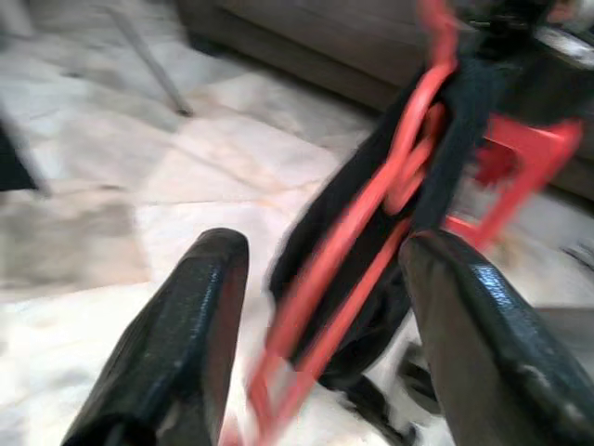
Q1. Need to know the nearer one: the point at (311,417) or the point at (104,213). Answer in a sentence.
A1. Comparing the point at (311,417) and the point at (104,213), the smaller distance from the camera belongs to the point at (311,417).

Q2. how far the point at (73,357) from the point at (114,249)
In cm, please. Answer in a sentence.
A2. The straight-line distance between the point at (73,357) and the point at (114,249) is 25.3 cm.

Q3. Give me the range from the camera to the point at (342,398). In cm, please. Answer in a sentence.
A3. Judging by eye, the point at (342,398) is 81.7 cm from the camera.

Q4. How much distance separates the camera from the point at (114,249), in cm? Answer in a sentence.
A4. The distance between the lens and the point at (114,249) is 91.4 cm.

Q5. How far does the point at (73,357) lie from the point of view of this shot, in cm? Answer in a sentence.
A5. Along the camera's viewing axis, the point at (73,357) is 79.0 cm out.

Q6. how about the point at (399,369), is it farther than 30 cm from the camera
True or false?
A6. True.

